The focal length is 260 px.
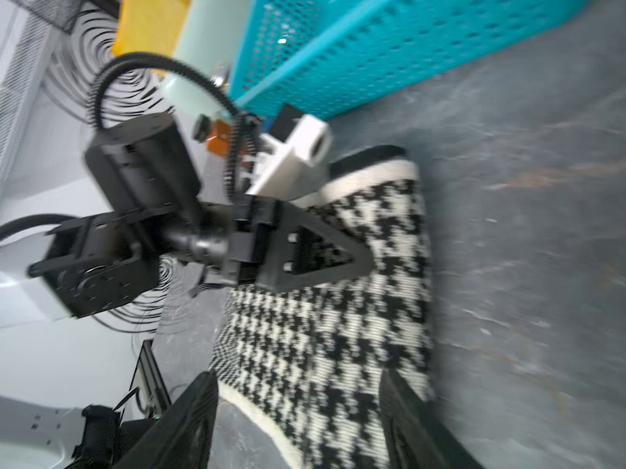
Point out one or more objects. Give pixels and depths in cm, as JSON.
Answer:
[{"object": "scarf", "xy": [337, 324], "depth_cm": 19.8}]

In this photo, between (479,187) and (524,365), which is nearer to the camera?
(524,365)

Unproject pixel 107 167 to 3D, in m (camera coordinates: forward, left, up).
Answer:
(0.177, 0.145, 0.044)

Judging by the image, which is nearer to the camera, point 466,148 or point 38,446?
point 466,148

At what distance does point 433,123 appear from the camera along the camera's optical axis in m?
0.229

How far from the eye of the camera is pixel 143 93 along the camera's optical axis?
2.173 feet

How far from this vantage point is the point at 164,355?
570 mm

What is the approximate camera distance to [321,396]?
0.185 m

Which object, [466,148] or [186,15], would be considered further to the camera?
[186,15]

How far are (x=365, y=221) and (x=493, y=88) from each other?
130 mm

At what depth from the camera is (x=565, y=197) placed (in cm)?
15.6

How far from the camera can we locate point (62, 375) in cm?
61.4

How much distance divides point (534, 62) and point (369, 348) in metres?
0.211

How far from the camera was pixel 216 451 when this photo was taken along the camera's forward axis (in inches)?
13.24

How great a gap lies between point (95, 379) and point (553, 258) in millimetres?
930

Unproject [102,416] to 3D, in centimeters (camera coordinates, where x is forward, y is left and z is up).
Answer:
(39.0, 32.7, -26.4)

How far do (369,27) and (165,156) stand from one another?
0.165 meters

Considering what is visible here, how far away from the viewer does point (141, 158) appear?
0.179 meters
